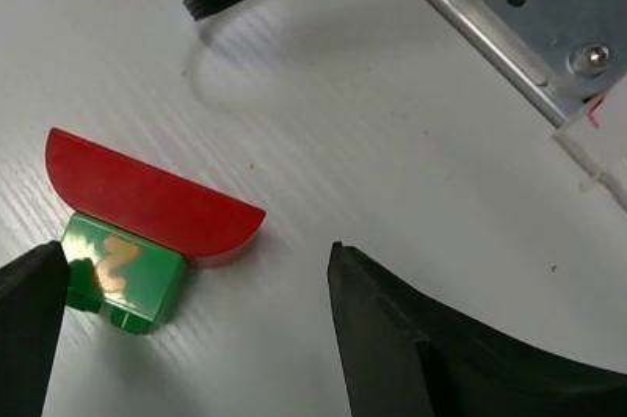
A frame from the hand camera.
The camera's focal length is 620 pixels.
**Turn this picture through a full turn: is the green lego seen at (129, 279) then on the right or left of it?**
left

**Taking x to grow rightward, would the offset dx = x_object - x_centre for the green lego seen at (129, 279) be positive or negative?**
negative

